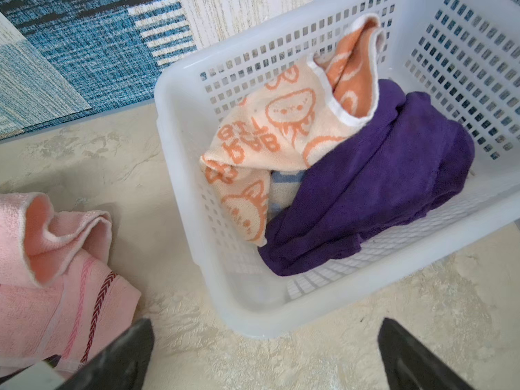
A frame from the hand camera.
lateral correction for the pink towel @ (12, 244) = Left 25.2 cm.
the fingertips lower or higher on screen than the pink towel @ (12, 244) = Lower.
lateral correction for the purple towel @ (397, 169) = Right 11.7 cm.
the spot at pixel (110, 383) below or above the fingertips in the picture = Below.
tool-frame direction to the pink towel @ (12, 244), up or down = Down.
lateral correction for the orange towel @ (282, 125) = Right 1.7 cm.
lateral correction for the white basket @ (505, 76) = Right 24.5 cm.
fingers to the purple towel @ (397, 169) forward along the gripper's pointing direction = 13.1 cm.
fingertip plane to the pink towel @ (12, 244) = 13.1 cm.
